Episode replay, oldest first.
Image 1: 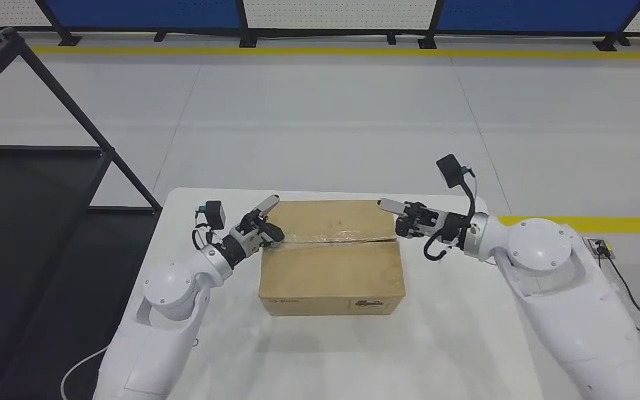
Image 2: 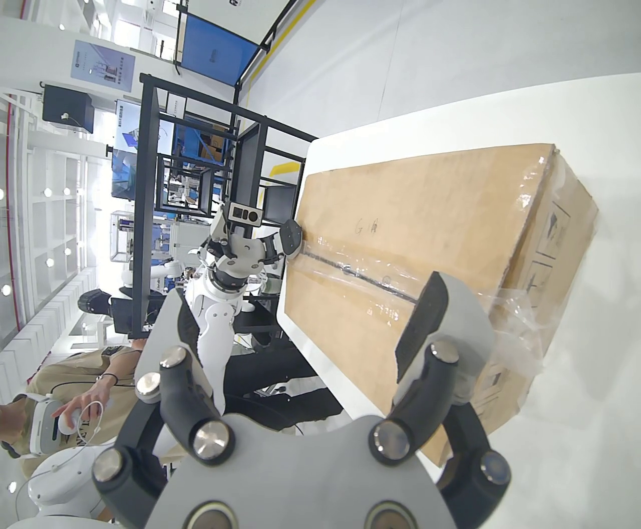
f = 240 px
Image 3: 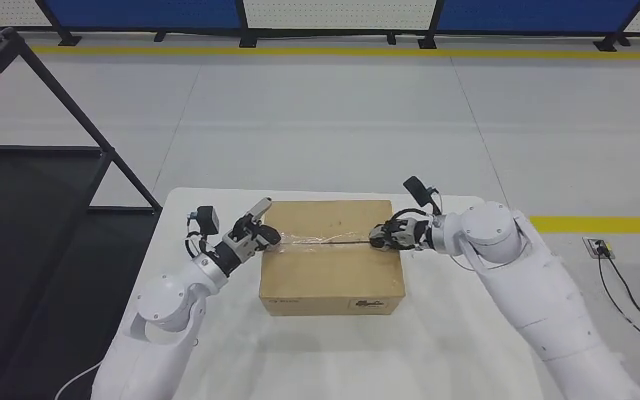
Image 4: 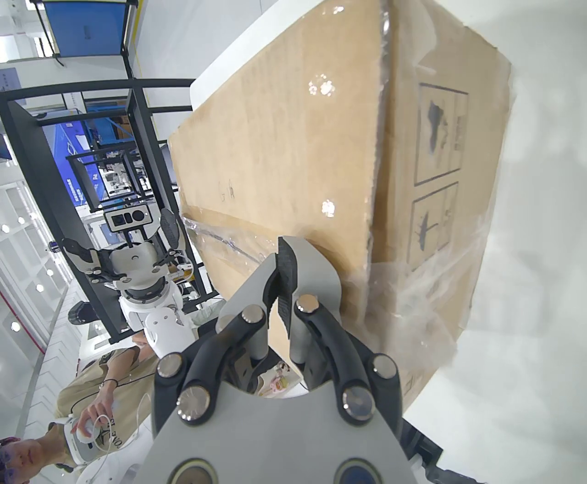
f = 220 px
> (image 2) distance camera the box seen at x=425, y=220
0.201m.
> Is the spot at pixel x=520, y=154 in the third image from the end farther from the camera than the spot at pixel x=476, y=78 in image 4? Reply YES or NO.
YES.
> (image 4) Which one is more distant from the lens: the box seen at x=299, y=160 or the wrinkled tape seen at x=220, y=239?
The wrinkled tape.
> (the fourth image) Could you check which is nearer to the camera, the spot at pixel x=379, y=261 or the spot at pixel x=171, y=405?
The spot at pixel x=171, y=405.
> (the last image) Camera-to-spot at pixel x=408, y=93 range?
0.076m.
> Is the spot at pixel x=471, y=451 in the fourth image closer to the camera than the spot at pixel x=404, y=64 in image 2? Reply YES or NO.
YES.
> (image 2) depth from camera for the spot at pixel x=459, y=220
0.176m.
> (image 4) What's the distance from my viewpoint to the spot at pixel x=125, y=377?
0.773m.
